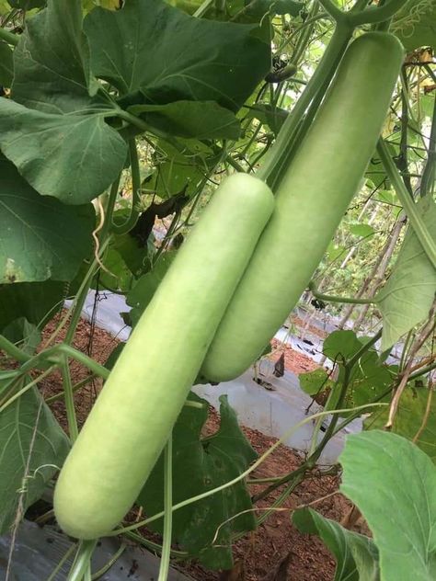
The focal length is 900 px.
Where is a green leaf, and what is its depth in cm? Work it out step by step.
Position in the image: (202, 478)
Opposite edges: (204, 401), (204, 564)
Size in pixels = 564 - 401 = 163 px
Real size: about 22.4 cm
Depth = focal length * real size / size in pixels = 900 * 22.4 / 163 = 123.7 cm
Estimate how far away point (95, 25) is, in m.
0.880
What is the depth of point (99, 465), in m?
0.754
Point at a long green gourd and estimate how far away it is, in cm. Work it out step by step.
Position in the image: (159, 364)
Opposite edges: (71, 535), (253, 179)
Size in pixels = sqrt((253 - 71)^2 + (535 - 179)^2) = 400 px
Real size: about 34.2 cm
Depth = focal length * real size / size in pixels = 900 * 34.2 / 400 = 77.0 cm
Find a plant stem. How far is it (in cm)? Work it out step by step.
Position in the image: (301, 108)
Opposite edges: (266, 181), (347, 27)
Size in pixels = sqrt((347 - 266)^2 + (181 - 27)^2) = 174 px
Real size: about 16.0 cm
Depth = focal length * real size / size in pixels = 900 * 16.0 / 174 = 82.8 cm
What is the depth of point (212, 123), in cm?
91.2
